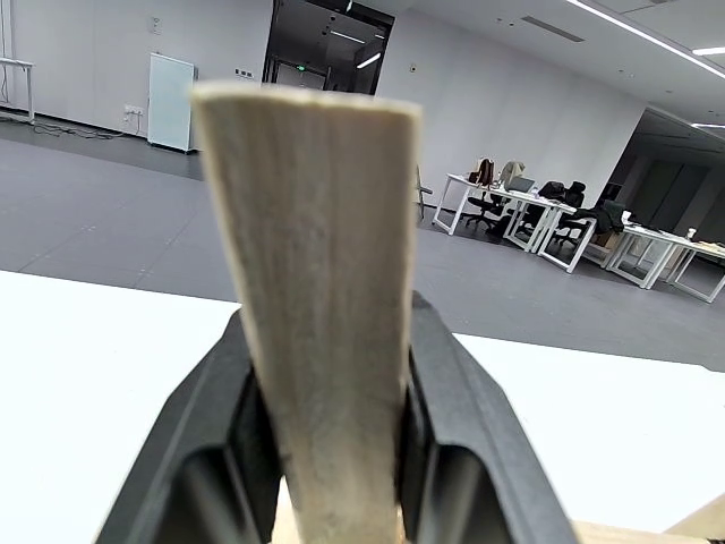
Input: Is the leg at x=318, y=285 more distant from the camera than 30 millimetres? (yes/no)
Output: yes
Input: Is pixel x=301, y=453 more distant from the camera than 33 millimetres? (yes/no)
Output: yes
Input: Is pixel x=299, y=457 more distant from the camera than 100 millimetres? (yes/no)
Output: no
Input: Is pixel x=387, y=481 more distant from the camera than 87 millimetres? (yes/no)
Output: no
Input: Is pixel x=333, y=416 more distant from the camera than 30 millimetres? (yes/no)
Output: yes
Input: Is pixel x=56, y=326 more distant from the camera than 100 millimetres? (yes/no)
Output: yes
